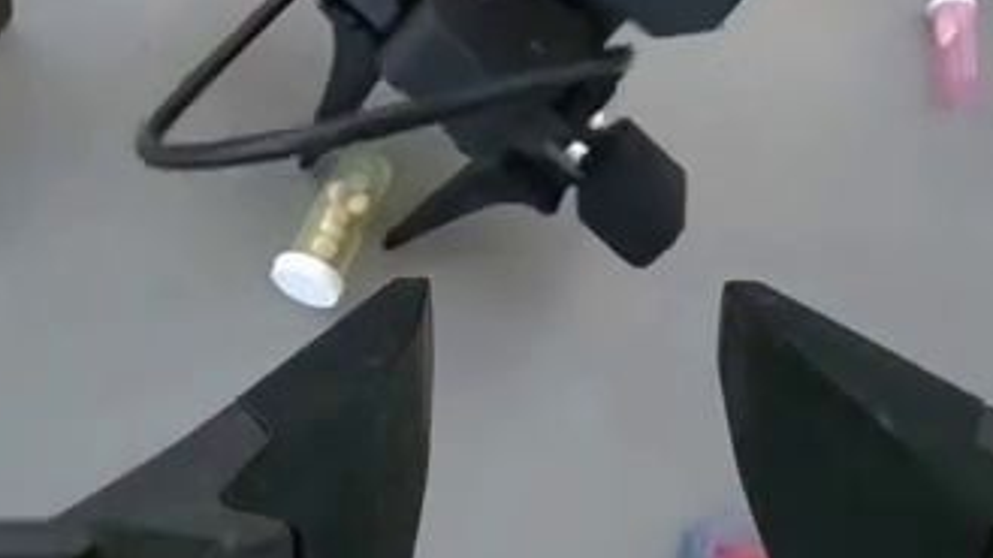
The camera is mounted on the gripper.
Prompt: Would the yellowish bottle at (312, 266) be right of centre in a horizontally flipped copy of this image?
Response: Yes.

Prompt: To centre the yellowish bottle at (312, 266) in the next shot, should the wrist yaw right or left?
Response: Left.

